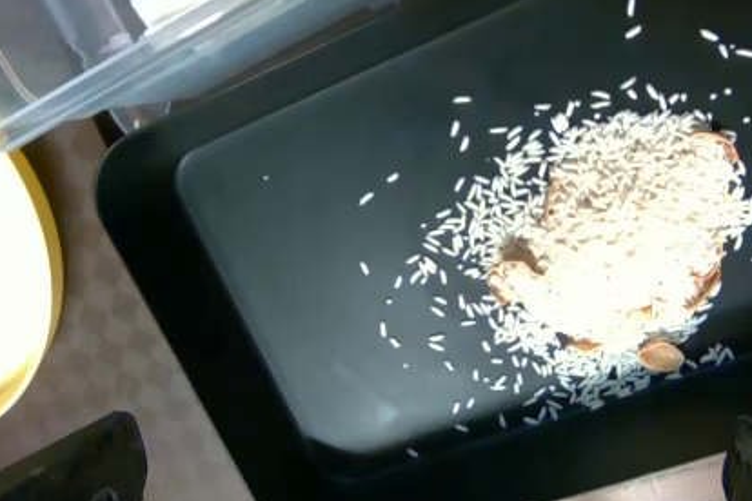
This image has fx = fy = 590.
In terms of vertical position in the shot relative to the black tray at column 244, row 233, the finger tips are further down.
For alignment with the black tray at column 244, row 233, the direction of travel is left.
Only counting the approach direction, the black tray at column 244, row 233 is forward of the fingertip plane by 15.9 cm.
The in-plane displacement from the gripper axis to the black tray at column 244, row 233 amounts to 7.9 cm to the left and 2.6 cm down.
